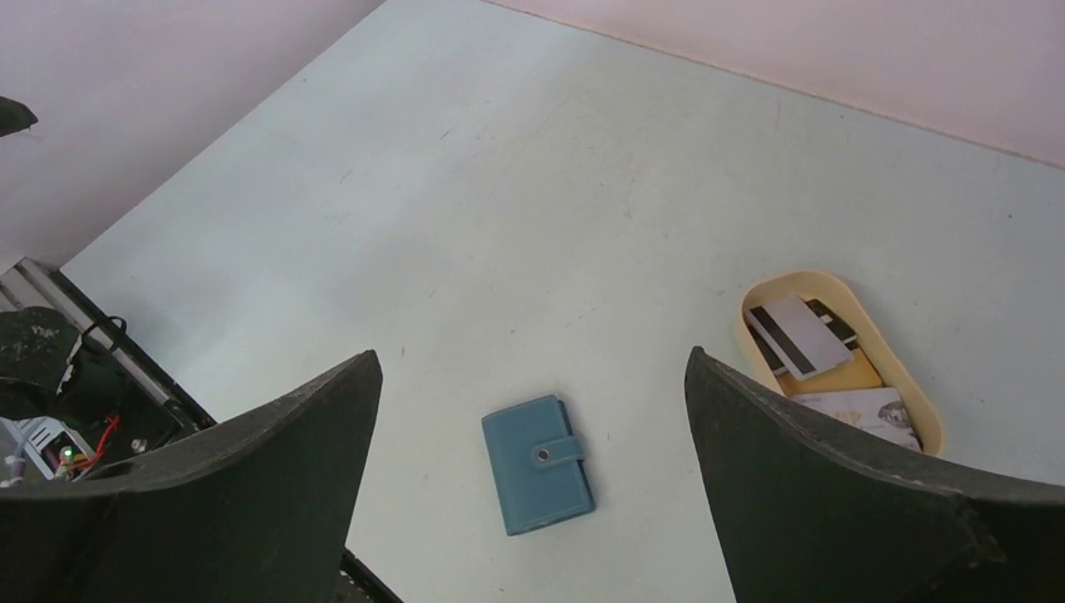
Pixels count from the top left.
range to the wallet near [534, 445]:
18 inches
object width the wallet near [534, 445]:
3 inches
